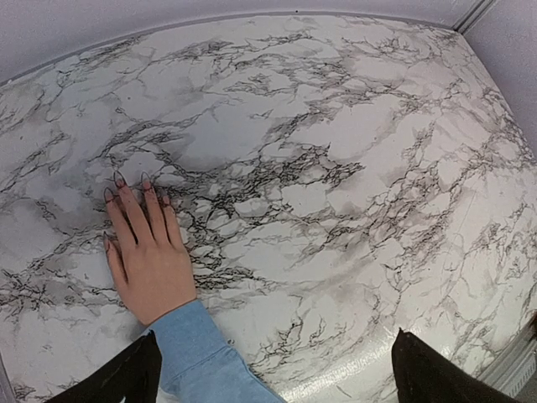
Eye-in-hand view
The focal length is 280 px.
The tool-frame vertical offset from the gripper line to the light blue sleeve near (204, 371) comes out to 14.5 centimeters down.
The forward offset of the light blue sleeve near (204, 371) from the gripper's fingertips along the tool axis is 8.1 centimeters.
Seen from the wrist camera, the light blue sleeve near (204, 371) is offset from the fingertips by 6.5 centimeters to the left.
